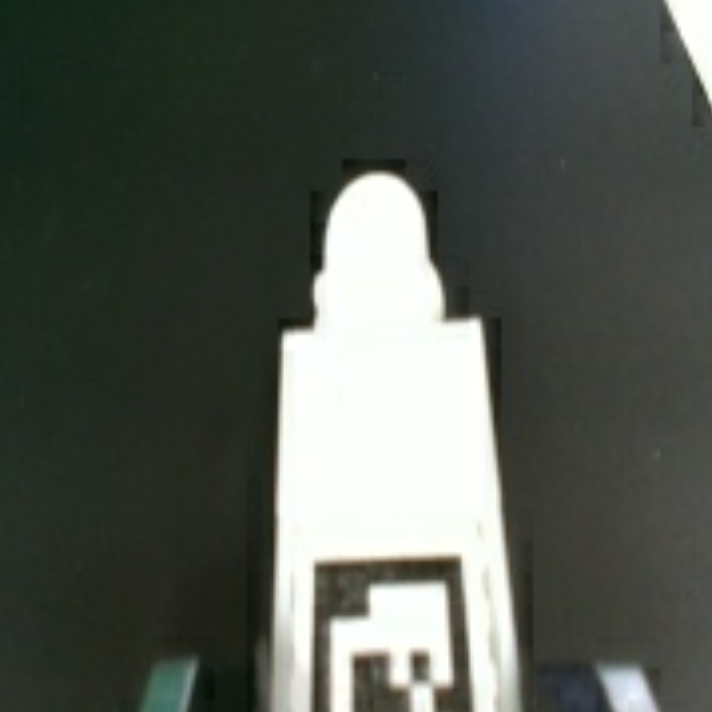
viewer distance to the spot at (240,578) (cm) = 11.6
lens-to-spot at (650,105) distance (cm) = 15.7
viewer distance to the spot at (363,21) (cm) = 17.6
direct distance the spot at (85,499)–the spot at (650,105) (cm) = 14.0
